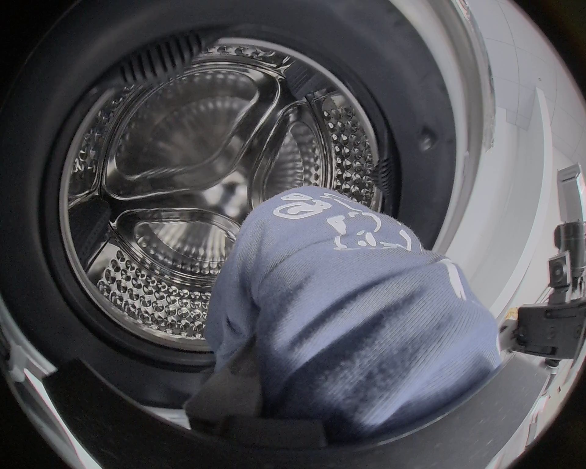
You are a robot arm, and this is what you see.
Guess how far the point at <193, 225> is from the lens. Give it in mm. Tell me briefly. Around 301 mm.
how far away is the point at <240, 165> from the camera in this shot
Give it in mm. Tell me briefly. Close to 272 mm.
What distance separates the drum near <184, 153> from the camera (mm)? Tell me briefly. Somewhere near 224 mm.
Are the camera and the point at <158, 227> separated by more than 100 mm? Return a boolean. true
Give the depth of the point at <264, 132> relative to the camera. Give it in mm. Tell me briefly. Roughly 271 mm from the viewpoint.
